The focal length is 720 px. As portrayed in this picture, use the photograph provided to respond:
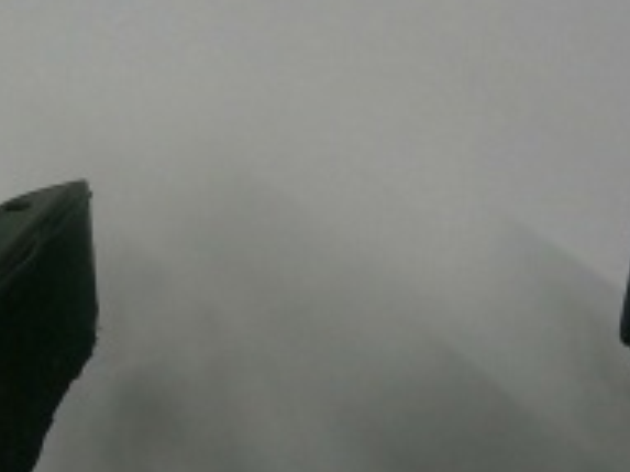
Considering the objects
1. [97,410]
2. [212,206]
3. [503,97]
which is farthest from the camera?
[503,97]

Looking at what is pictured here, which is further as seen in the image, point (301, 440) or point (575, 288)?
point (575, 288)

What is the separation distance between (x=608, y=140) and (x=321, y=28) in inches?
2.85

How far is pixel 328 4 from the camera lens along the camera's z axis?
0.586 ft

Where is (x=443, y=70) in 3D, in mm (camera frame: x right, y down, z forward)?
(31, -40, 171)

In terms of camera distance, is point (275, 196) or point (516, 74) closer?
point (275, 196)

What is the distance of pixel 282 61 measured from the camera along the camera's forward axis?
166 millimetres

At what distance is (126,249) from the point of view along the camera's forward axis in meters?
0.137

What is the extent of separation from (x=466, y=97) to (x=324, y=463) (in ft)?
0.298

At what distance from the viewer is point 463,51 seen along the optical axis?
0.176 m

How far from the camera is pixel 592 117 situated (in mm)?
170

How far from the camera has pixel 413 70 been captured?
17.0 cm

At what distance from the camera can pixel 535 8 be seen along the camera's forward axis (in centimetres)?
18.8

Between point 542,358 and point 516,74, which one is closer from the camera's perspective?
point 542,358

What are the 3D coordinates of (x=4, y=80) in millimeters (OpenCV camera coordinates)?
(-68, -34, 152)

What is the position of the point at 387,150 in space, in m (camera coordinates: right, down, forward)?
(0.016, -0.019, 0.157)

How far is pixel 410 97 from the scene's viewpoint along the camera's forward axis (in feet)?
0.544

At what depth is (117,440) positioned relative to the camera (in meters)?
0.119

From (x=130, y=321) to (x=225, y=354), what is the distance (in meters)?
0.018

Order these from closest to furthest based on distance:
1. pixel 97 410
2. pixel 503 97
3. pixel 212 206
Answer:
pixel 97 410, pixel 212 206, pixel 503 97

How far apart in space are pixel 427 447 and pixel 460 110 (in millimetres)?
78

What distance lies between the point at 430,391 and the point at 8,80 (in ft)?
0.358

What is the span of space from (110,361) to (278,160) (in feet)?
0.177
